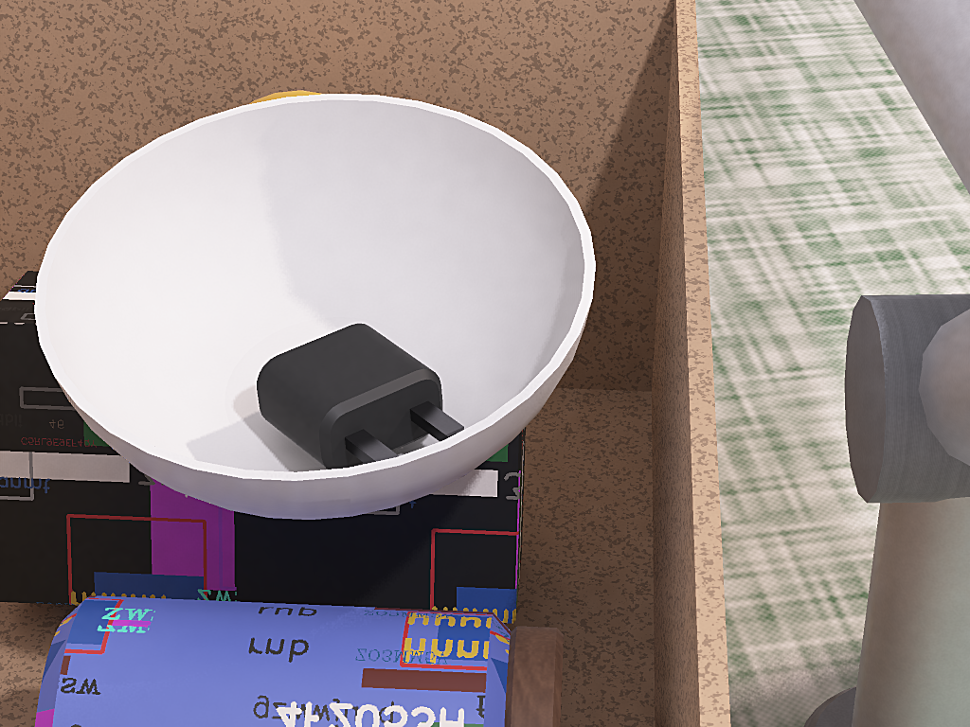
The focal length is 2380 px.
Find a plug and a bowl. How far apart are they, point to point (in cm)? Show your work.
Plug: pixel (352, 398), depth ≈ 66.4 cm
Bowl: pixel (303, 265), depth ≈ 74.1 cm
Difference across the image ≈ 4.5 cm
Depth difference = 74.1 − 66.4 = 7.7 cm
Straight-line distance = √(difference across the image² + depth difference²) = √(4.5² + 7.7²) = 8.9 cm
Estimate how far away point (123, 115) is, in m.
0.844
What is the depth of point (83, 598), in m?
0.764
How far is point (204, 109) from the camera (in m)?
0.841
